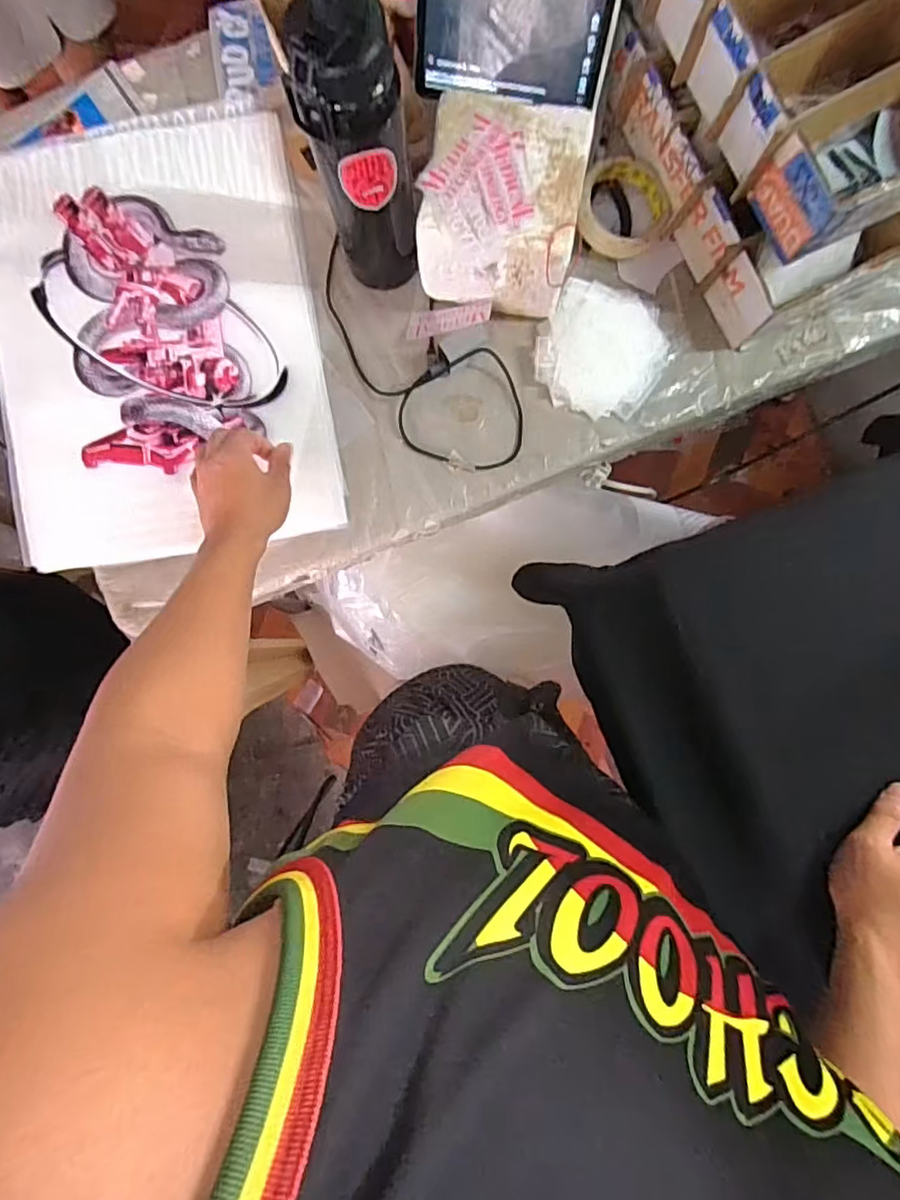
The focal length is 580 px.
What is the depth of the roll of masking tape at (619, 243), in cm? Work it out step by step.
Endpoints: (621, 155), (621, 261)
True size: about 10.9 cm
Apparent size = 261 - 155 = 106 px
Depth = focal length * true size / apparent size = 580 * 10.9 / 106 = 59.6 cm
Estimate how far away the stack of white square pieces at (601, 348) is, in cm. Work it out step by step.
Endpoints: (631, 291), (571, 411)
True size: about 13.9 cm
Apparent size = sqrt((631 - 571)^2 + (411 - 291)^2) = 134 px
Depth = focal length * true size / apparent size = 580 * 13.9 / 134 = 60.2 cm
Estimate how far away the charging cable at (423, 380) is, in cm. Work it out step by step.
Endpoints: (325, 302), (522, 446)
True size: about 25.4 cm
Apparent size = sqrt((522 - 325)^2 + (446 - 302)^2) = 244 px
Depth = focal length * true size / apparent size = 580 * 25.4 / 244 = 60.4 cm
